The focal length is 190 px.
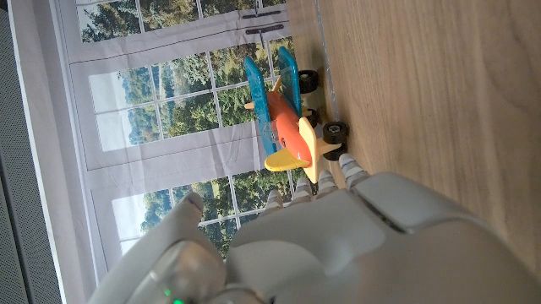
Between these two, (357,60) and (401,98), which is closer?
(401,98)

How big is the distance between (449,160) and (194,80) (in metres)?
0.652

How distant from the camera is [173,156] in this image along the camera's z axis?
2.043 feet

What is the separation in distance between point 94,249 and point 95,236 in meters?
0.042

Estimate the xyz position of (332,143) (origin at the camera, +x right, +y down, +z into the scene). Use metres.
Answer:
(0.116, -0.022, 0.328)

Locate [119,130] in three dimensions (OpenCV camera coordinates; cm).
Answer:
(-48.7, -8.1, 62.4)

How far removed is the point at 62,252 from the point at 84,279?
4.29 inches

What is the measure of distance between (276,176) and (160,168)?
15.26 inches

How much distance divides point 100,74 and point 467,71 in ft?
2.858

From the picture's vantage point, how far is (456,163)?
14.5 centimetres

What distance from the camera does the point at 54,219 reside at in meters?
0.612

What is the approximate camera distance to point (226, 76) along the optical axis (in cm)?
62.3

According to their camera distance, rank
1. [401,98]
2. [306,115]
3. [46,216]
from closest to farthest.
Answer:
[401,98], [306,115], [46,216]

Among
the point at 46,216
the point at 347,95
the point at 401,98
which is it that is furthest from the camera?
the point at 46,216

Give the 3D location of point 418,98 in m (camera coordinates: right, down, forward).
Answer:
(0.136, -0.048, 0.168)

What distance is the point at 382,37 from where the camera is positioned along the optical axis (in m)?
0.199

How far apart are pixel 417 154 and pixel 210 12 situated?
2.291 ft

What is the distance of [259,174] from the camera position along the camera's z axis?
2.070 ft

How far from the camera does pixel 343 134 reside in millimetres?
319

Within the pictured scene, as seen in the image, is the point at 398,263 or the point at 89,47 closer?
the point at 398,263

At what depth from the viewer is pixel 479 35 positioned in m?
0.115

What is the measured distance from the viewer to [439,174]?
0.532 feet
